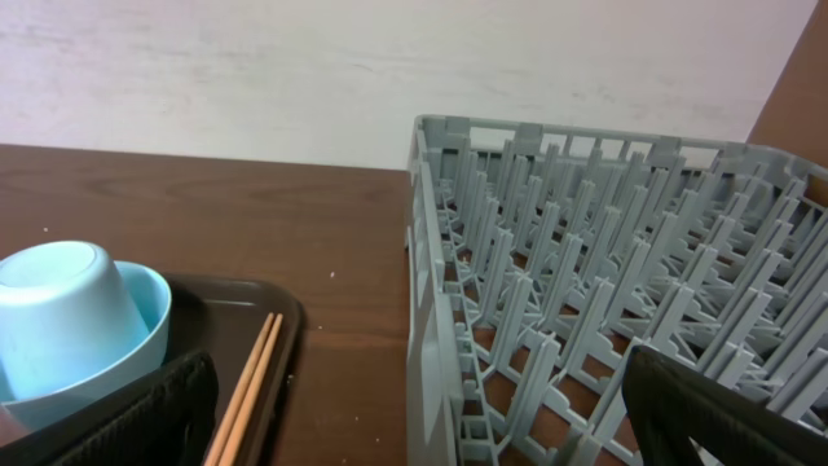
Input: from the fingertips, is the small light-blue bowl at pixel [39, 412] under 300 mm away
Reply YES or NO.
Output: YES
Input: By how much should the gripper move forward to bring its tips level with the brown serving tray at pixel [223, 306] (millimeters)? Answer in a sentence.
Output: The axial distance from the jaws to the brown serving tray at pixel [223, 306] is 213 mm.
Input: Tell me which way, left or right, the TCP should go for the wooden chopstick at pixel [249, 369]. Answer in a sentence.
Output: To line up with the wooden chopstick at pixel [249, 369], the gripper must shift left.
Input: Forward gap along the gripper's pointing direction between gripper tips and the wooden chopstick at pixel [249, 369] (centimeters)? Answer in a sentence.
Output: Moving straight along its axis, the tool tip reaches the level of the wooden chopstick at pixel [249, 369] after 14.6 cm.
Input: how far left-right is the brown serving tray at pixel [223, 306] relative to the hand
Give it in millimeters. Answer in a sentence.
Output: The left-right offset of the brown serving tray at pixel [223, 306] with respect to the end effector is 154 mm to the left.
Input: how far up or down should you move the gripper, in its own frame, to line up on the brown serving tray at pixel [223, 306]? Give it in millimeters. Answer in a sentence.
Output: The gripper's vertical error to the brown serving tray at pixel [223, 306], expressed in its own frame, is 126 mm down.
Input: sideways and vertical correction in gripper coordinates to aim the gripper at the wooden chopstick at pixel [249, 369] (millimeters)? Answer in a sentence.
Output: The in-plane displacement from the gripper axis to the wooden chopstick at pixel [249, 369] amounts to 110 mm to the left and 131 mm down.
